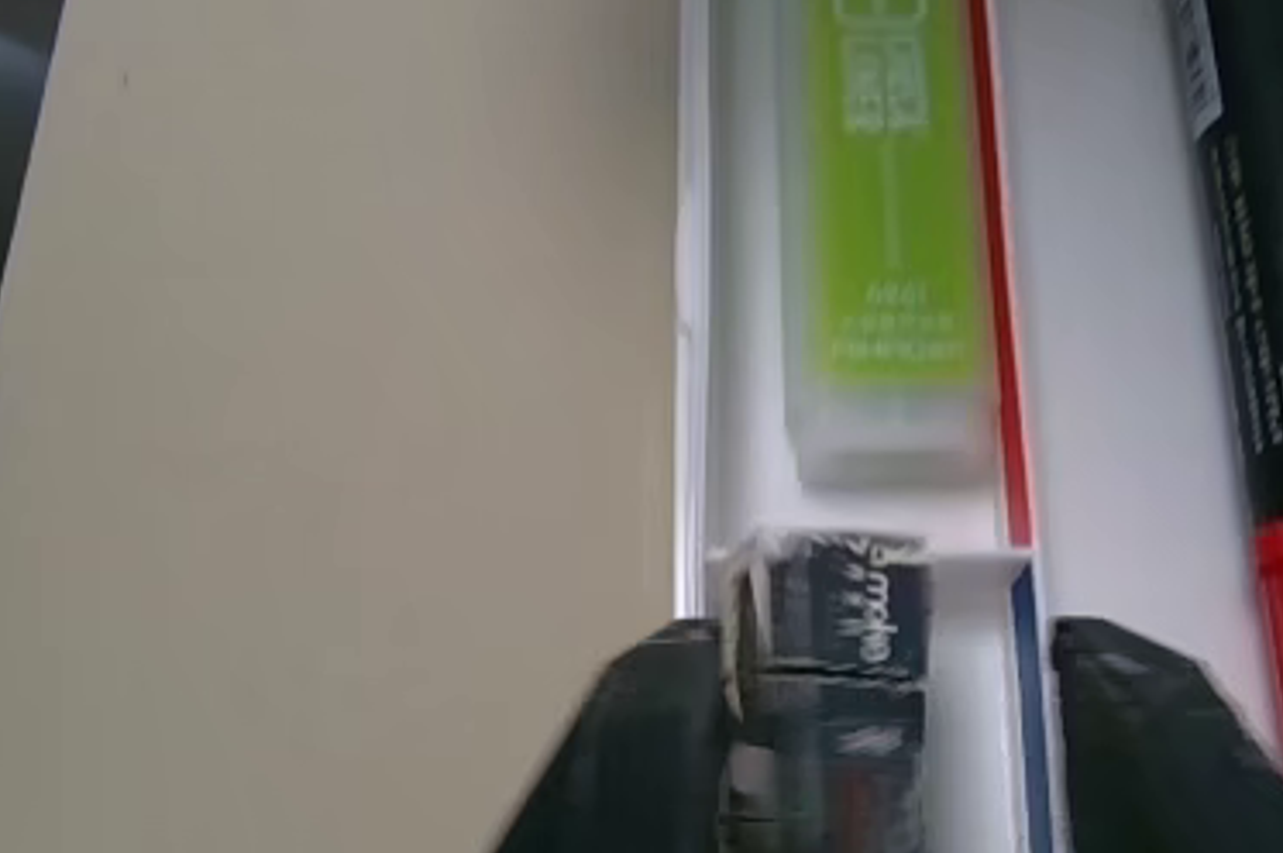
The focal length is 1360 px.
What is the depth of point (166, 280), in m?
0.170
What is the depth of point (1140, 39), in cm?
18.3
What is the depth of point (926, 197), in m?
0.163
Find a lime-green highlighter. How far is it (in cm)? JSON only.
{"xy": [882, 197], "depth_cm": 16.3}
